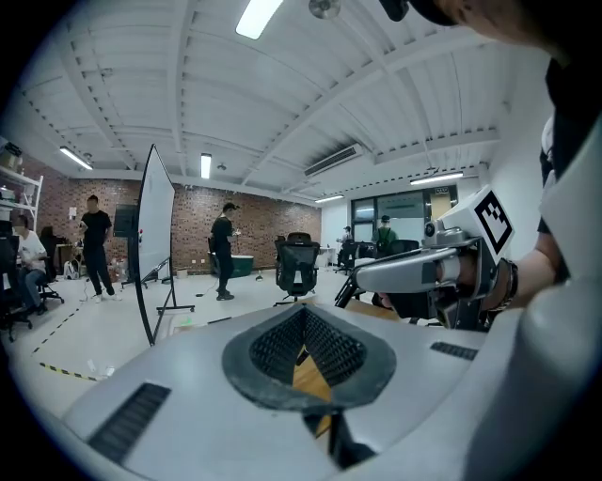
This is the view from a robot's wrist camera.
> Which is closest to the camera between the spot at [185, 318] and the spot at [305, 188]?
The spot at [185, 318].
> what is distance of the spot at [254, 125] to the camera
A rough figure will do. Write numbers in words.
Two hundred centimetres.
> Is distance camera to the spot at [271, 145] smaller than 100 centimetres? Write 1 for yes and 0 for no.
0
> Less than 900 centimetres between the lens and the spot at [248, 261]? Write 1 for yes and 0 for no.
1
